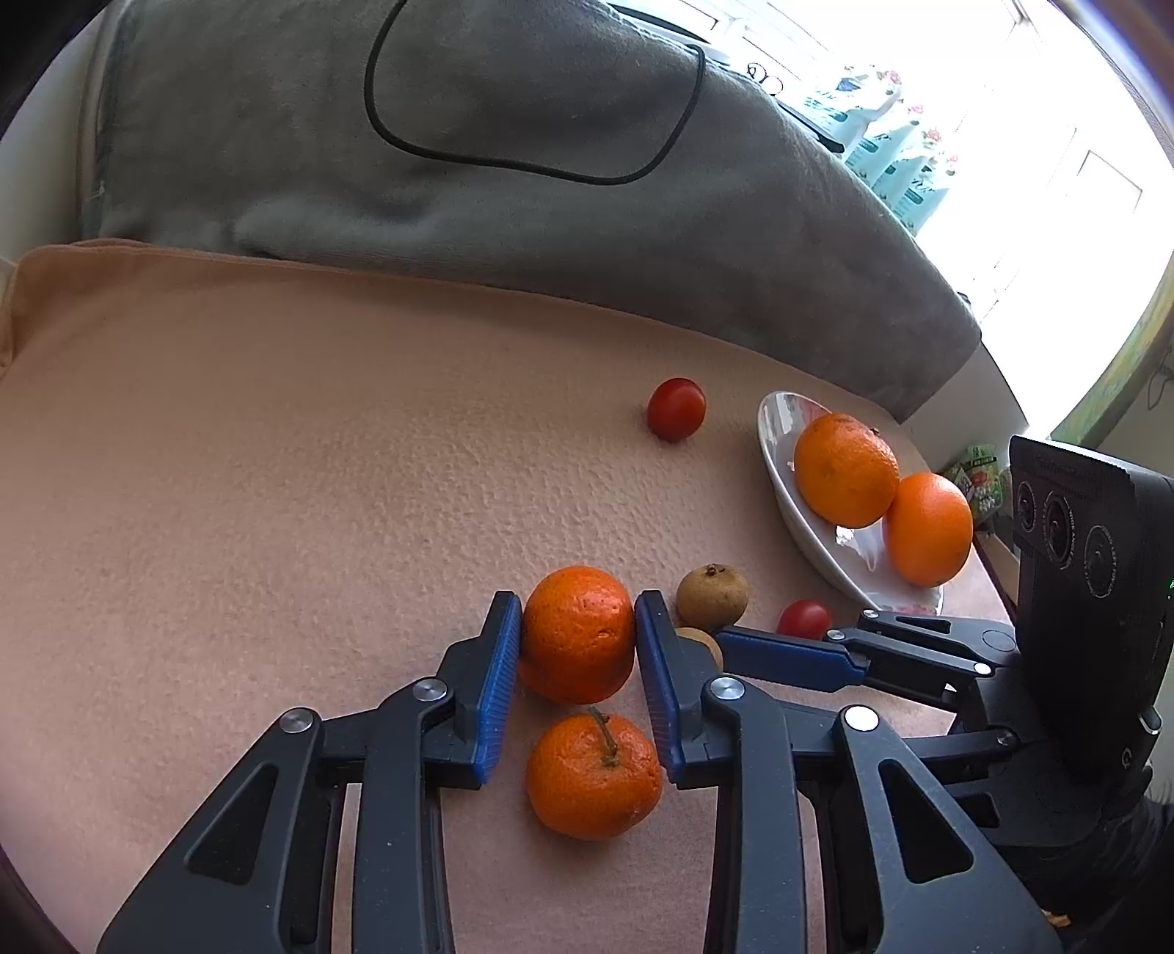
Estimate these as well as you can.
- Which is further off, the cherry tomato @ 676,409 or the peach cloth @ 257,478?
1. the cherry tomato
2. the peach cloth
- 1. the cherry tomato
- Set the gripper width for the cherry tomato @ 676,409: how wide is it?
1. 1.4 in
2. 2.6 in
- 1. 1.4 in
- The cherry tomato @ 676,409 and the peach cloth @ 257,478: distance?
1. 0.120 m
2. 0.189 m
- 2. 0.189 m
